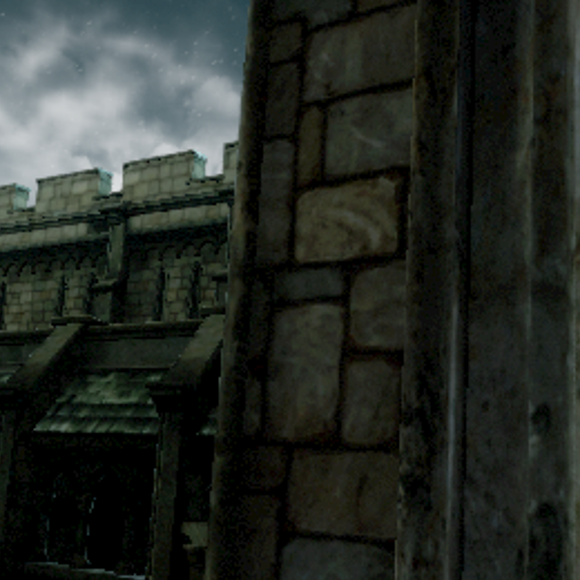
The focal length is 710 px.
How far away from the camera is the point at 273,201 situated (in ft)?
9.36

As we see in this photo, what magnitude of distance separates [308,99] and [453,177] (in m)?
2.06

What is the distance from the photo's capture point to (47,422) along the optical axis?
497 inches

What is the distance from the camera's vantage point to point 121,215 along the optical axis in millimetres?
18408

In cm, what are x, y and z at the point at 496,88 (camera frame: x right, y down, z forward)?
(25, -24, 95)

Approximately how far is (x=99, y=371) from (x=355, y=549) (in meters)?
12.1

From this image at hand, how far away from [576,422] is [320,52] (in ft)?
8.20

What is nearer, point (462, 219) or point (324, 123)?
point (462, 219)

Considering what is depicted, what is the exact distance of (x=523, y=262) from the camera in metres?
0.85

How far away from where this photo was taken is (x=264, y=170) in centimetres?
291

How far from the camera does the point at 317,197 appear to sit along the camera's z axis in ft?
9.13

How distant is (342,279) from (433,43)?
1.63 metres

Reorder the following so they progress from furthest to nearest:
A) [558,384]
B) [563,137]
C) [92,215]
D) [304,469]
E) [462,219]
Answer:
1. [92,215]
2. [304,469]
3. [462,219]
4. [563,137]
5. [558,384]

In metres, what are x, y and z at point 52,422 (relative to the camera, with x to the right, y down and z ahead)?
(-4.39, 2.47, 12.57)

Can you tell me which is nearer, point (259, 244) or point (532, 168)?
point (532, 168)

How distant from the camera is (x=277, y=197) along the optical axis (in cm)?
285

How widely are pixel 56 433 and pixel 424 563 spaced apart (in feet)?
41.0

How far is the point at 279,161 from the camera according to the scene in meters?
2.90

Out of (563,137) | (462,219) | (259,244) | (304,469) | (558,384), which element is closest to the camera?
(558,384)

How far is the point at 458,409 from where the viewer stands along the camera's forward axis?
2.76 feet

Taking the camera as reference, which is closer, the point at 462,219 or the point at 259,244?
the point at 462,219

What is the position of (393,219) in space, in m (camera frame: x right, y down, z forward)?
(0.35, -0.23, 2.63)

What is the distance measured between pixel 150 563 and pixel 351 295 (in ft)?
30.2
